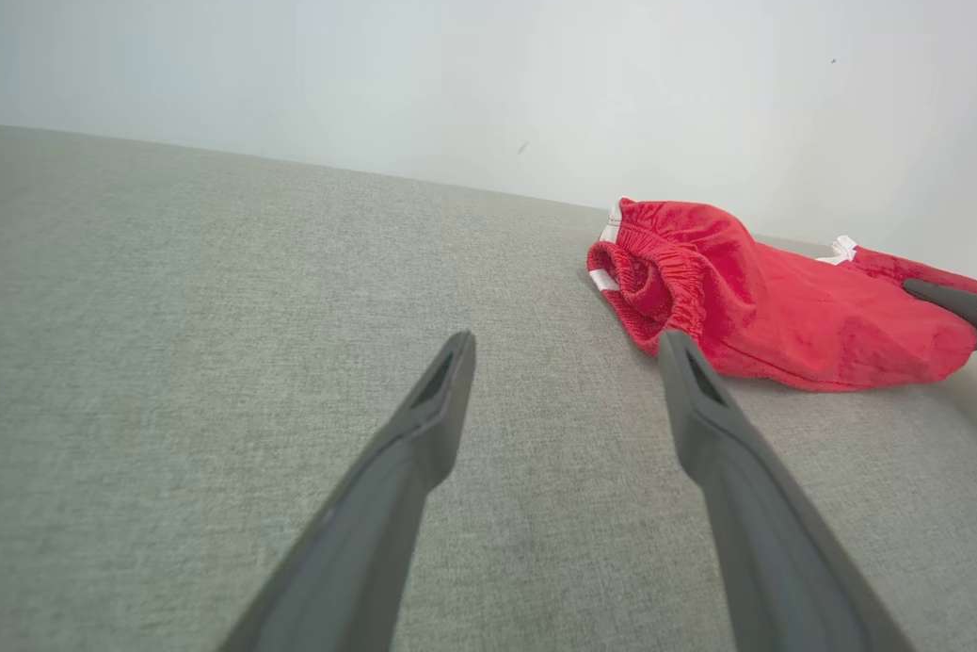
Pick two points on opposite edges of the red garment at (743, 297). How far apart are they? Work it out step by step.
Real size ~ 24.2 cm
Endpoints: (588, 255), (966, 358)
Size in the image = sqrt((966 - 588)**2 + (358 - 255)**2) = 392 px
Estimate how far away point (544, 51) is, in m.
0.478
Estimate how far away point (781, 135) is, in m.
0.616
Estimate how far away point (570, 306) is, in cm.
25.4
